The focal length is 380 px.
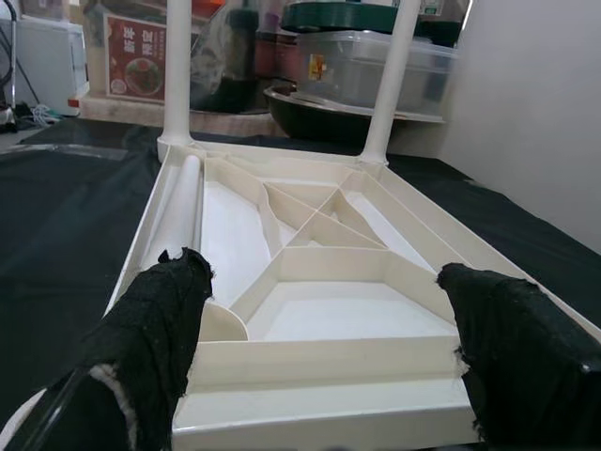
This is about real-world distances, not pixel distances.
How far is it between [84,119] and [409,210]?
641 mm

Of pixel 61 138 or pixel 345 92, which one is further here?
pixel 345 92

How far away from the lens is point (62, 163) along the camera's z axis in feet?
1.665

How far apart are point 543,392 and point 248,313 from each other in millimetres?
236

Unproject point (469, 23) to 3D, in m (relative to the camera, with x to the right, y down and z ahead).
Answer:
(0.346, -0.416, 0.784)

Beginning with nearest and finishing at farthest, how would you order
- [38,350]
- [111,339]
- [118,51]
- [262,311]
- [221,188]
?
1. [111,339]
2. [38,350]
3. [262,311]
4. [221,188]
5. [118,51]

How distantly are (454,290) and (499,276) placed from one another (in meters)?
0.015

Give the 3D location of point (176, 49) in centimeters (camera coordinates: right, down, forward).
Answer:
(-17.7, -24.3, 52.7)

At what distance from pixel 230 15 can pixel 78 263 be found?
0.870 metres

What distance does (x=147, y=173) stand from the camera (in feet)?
1.711

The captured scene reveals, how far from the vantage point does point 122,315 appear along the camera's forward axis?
68 millimetres

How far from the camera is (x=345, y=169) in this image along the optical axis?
1.978 feet

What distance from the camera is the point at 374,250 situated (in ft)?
1.174

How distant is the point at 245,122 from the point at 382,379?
91.6 cm

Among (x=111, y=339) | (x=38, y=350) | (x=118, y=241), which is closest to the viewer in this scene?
(x=111, y=339)

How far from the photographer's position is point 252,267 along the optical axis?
1.128ft

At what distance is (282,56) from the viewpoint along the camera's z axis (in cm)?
109.6

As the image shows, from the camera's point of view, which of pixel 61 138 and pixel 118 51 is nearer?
pixel 61 138

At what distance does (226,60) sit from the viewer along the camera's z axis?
39.68 inches

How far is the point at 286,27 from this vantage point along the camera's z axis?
33.54 inches

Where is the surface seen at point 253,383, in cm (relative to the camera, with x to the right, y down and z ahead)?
(-2.8, 9.1, 21.6)

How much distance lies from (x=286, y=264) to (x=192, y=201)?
0.138m

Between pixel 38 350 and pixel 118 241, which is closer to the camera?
pixel 38 350
